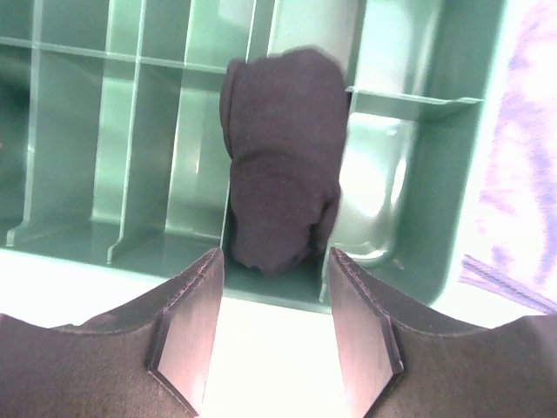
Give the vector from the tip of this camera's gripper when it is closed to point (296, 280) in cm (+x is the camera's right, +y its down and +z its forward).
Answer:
(1.1, 1.9, 4.5)

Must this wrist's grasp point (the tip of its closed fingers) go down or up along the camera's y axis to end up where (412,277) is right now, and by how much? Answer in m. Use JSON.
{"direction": "down", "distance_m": 0.021}

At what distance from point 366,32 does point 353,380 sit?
0.741 feet

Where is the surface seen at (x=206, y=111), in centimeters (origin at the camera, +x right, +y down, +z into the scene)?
(-5.4, -7.5, 25.4)

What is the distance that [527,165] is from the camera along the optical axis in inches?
9.13

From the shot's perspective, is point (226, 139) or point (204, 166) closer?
point (226, 139)

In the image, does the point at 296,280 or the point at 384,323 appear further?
the point at 296,280

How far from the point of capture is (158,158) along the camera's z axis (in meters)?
0.235

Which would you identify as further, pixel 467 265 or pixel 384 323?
pixel 467 265

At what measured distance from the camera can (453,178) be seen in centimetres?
18.6

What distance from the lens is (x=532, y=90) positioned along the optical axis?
0.742 feet

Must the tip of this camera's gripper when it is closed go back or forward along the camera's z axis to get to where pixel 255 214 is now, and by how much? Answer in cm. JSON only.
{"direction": "forward", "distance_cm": 3.2}

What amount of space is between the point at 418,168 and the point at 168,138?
0.580 feet

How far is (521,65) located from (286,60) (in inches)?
6.81

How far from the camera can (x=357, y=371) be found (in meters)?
0.092

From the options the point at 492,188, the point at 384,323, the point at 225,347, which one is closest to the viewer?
the point at 384,323

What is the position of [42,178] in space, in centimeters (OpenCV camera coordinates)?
(-14.7, -2.2, 21.0)

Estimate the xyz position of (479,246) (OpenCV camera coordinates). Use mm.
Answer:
(143, 24, 241)

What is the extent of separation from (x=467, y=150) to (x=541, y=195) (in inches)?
4.10

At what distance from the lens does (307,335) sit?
27.0 centimetres

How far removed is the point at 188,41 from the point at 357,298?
232mm

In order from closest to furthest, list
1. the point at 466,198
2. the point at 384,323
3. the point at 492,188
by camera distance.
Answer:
the point at 384,323, the point at 466,198, the point at 492,188

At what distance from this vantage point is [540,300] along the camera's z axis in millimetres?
244

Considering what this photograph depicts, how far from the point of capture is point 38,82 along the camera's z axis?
0.194 metres

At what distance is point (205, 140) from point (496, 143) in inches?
8.09

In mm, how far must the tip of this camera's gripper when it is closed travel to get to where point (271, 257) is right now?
39

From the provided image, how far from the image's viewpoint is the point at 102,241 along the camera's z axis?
0.221m
